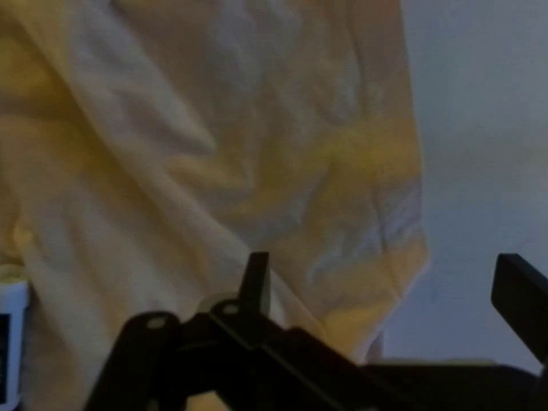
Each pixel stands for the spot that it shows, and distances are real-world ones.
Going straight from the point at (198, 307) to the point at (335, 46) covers 145 millimetres.
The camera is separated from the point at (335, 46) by 180 millimetres.
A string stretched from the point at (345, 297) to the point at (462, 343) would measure 73 millimetres.
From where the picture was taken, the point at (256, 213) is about 207 millimetres away.
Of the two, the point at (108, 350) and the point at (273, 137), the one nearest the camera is the point at (273, 137).
